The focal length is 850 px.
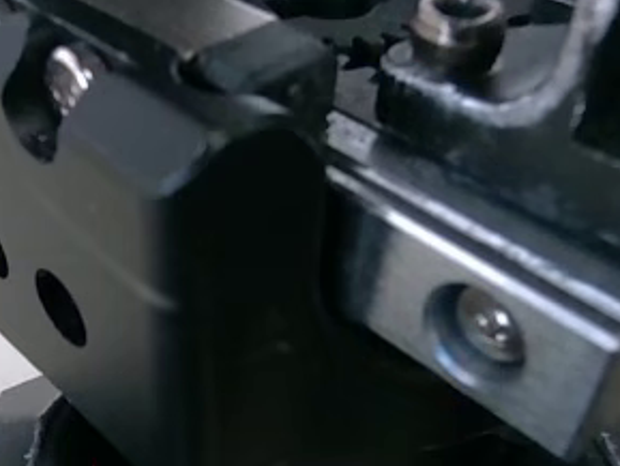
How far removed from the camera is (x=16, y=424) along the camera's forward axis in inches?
2.74

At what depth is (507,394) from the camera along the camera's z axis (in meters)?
0.052

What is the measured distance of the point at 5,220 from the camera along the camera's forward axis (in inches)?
2.33

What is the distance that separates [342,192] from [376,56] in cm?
1.5

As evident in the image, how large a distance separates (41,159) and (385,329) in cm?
2.5

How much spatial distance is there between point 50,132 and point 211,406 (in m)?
0.021

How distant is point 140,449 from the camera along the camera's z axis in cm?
5.8

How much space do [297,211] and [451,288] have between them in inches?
0.41

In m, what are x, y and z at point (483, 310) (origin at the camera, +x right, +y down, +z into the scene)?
(0.010, 0.005, 0.052)

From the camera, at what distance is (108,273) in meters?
0.053

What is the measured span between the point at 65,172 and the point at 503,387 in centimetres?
3.0

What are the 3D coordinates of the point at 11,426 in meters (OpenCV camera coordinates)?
(-0.026, 0.016, 0.069)

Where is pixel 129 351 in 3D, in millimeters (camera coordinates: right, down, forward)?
(-12, 8, 54)

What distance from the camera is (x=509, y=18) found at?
0.066 meters

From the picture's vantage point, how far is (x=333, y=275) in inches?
2.21

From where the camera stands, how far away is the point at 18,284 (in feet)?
0.200

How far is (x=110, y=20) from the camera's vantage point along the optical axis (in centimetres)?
5.5
